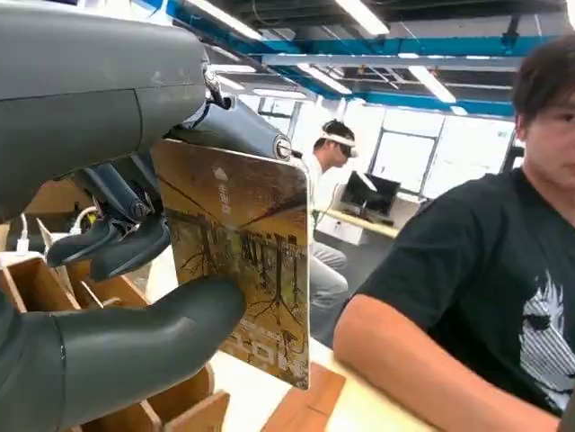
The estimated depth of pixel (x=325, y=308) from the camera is 186.1cm.
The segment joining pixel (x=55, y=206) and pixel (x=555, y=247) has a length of 80.7cm.
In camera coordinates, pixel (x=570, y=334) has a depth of 51.1cm.
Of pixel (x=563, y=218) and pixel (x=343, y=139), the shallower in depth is pixel (x=563, y=218).
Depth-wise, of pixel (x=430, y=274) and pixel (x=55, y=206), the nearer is pixel (x=430, y=274).
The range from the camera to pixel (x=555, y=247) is 54.0cm.
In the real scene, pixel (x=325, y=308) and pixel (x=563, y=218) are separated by 138.5cm, point to point.
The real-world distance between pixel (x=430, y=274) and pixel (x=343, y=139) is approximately 174.7cm.
